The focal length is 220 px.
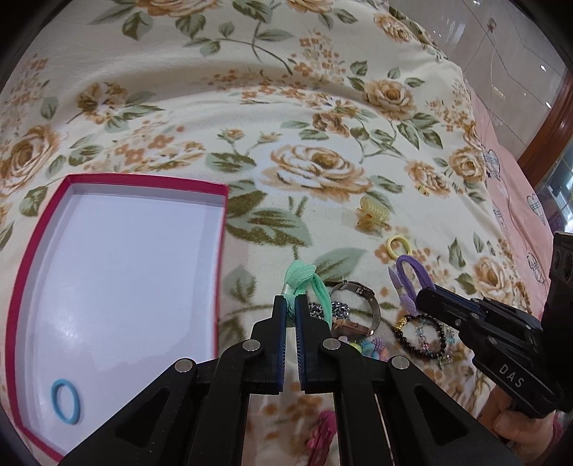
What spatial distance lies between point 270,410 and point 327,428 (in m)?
0.049

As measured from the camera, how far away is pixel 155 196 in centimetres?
19.8

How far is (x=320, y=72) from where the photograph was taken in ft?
1.234

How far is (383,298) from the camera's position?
21.3cm

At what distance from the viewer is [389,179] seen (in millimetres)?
336

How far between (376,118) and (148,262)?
566 millimetres

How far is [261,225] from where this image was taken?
0.227 metres

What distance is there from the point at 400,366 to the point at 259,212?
8.00 inches

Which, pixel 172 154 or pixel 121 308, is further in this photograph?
pixel 172 154

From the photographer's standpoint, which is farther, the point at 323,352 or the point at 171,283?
the point at 171,283

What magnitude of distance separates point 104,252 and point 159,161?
0.144 meters

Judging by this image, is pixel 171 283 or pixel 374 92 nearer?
pixel 171 283

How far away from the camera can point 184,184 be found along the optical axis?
20.0 cm

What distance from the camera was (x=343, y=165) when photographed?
12.35 inches

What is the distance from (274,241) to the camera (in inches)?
8.67

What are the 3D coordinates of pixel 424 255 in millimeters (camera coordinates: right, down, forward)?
(185, 14, 262)

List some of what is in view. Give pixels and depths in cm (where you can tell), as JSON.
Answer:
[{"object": "green hair tie", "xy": [303, 277]}, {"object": "purple tie", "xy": [408, 276]}, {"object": "pink sheet", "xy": [519, 200]}, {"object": "pink clip", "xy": [321, 437]}, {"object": "watch", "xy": [358, 305], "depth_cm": 20.0}, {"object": "black bead bracelet", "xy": [427, 336]}]

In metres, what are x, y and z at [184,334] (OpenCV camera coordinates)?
(-0.082, 0.069, 0.148)
